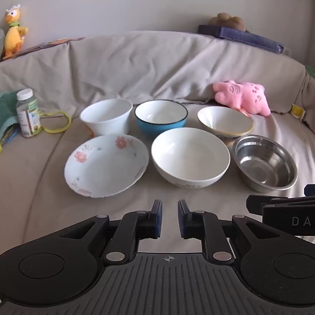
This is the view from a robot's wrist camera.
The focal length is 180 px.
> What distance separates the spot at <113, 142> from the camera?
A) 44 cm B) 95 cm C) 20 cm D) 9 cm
A) 44 cm
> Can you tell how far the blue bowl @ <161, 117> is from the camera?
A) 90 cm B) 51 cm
B) 51 cm
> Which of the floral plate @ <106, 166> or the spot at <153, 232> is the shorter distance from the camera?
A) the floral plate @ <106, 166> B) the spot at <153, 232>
B) the spot at <153, 232>
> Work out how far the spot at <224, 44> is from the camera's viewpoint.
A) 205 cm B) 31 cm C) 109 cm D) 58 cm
D) 58 cm
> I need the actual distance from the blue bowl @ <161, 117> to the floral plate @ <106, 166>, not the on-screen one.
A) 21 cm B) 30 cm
A) 21 cm
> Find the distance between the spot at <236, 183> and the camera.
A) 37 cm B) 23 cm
A) 37 cm
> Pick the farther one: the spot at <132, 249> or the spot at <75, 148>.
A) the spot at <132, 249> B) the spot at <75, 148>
B) the spot at <75, 148>
